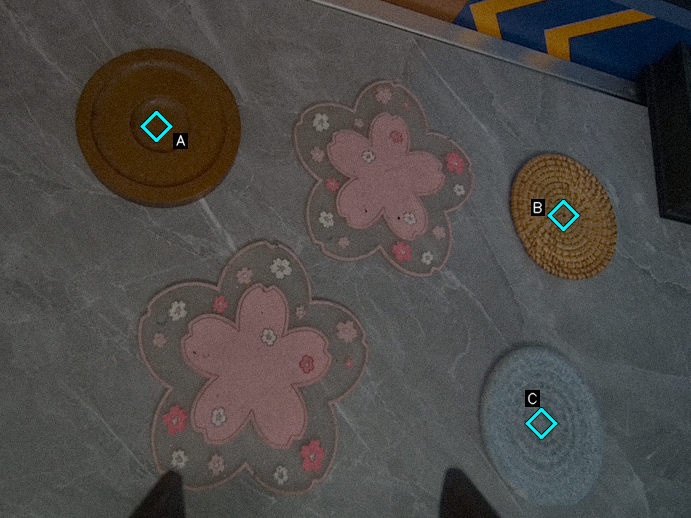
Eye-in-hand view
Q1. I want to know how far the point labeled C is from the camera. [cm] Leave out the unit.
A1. 34.3

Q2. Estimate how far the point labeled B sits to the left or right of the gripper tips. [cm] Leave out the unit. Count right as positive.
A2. +22.2

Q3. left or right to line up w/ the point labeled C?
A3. right

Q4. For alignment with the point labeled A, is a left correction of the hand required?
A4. yes

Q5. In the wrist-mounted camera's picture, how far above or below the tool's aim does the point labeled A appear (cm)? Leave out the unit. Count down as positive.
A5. -1.0

